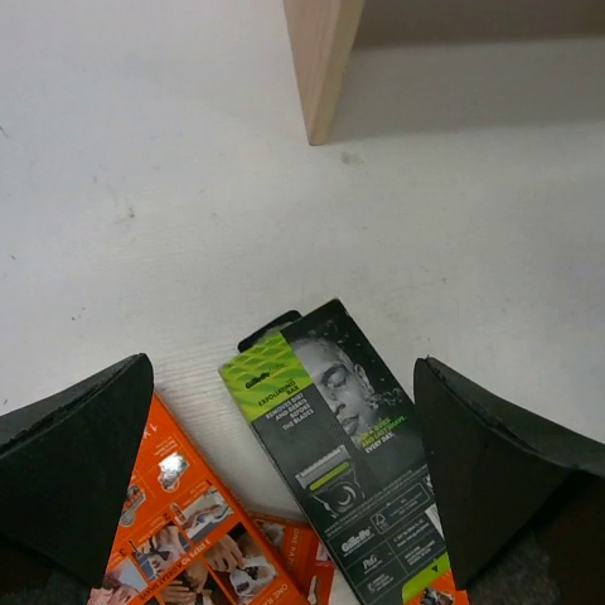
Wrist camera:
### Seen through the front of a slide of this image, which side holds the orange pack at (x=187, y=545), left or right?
left

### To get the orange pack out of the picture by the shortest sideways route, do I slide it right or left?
left

